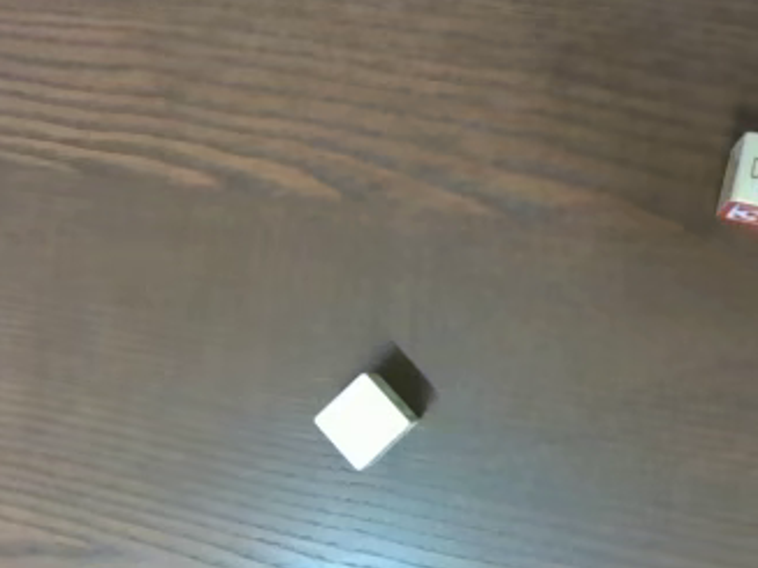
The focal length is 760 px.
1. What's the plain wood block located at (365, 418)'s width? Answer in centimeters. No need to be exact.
3cm
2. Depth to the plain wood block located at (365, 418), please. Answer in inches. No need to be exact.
13in
